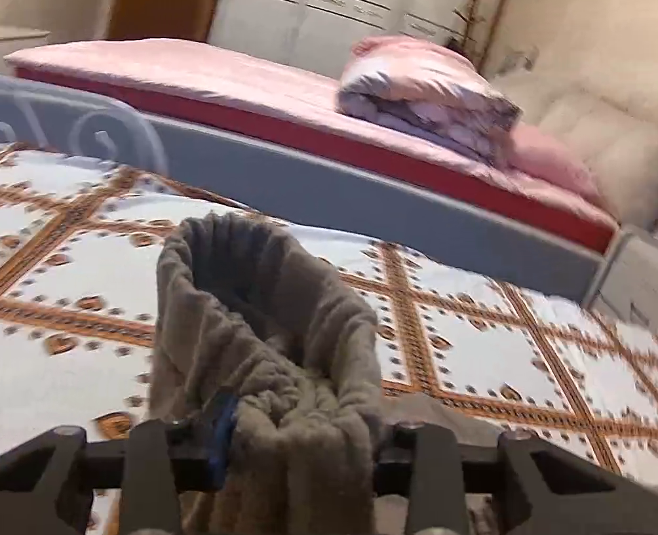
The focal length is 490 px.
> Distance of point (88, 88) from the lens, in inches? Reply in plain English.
The distance from the camera to point (88, 88) is 44 inches.
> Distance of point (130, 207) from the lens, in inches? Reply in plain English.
The distance from the camera to point (130, 207) is 22 inches.
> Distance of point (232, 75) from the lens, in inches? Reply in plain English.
The distance from the camera to point (232, 75) is 60 inches.
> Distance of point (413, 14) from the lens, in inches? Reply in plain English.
The distance from the camera to point (413, 14) is 137 inches.
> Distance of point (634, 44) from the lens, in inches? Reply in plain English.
The distance from the camera to point (634, 44) is 71 inches.
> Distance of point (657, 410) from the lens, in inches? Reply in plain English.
The distance from the camera to point (657, 410) is 21 inches.
